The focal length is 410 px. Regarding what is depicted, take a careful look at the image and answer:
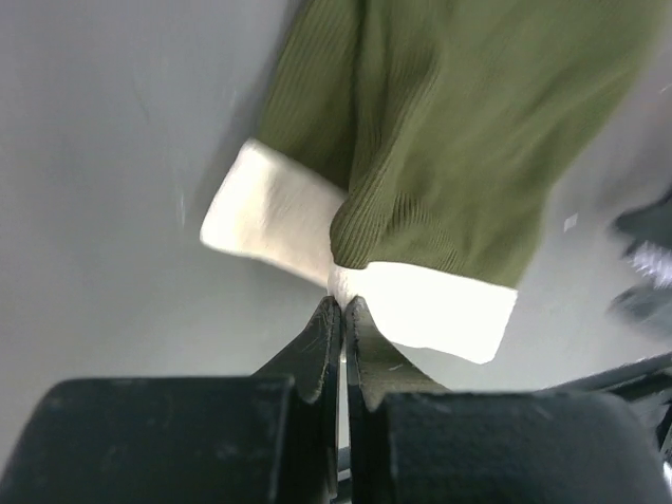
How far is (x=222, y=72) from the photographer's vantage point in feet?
0.449

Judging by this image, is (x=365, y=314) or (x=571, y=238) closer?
(x=365, y=314)

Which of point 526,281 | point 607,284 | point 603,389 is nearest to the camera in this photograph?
point 526,281

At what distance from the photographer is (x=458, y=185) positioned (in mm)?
181

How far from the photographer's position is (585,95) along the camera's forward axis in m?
0.193

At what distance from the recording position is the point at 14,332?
13.9 centimetres

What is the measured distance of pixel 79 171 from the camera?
13.0cm

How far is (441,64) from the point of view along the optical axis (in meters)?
0.144

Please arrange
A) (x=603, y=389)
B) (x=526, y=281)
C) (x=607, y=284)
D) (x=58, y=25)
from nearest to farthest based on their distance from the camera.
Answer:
(x=58, y=25)
(x=526, y=281)
(x=607, y=284)
(x=603, y=389)

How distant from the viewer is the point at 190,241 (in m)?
0.152

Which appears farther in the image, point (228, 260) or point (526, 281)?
point (526, 281)

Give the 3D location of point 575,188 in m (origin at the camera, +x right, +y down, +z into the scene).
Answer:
(0.132, -0.035, 0.224)

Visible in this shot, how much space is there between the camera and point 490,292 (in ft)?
0.656

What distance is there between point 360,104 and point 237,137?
1.80 inches

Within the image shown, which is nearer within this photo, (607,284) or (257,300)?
(257,300)

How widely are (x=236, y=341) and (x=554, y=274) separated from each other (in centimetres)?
18.6

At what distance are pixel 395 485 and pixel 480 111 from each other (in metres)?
0.175

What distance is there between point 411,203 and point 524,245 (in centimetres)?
7.6

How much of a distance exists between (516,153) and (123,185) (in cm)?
16.6

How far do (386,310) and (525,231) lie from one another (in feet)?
0.285

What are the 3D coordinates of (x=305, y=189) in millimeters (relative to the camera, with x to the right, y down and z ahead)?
(-11, -23, 156)

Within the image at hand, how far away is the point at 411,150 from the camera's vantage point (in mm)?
164

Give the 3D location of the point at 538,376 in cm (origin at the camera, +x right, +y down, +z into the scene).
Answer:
(13.5, 8.3, 27.2)
